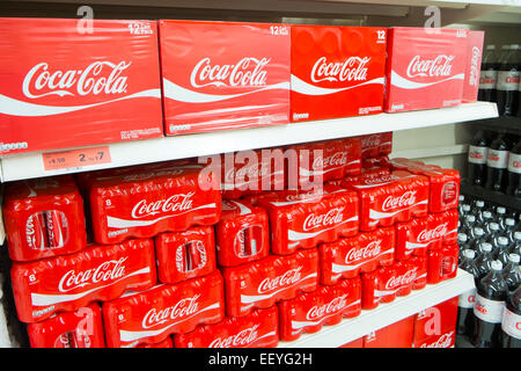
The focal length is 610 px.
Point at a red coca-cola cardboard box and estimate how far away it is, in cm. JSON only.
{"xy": [224, 75], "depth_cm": 121.2}
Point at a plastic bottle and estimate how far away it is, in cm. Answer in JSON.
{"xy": [490, 307], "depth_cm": 174.7}
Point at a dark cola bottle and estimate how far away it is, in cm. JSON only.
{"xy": [467, 297], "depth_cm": 184.1}
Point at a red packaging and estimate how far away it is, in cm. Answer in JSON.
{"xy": [81, 278], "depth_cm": 122.4}
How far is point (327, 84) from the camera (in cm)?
133.1
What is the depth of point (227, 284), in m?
1.370
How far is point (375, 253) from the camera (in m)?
1.552
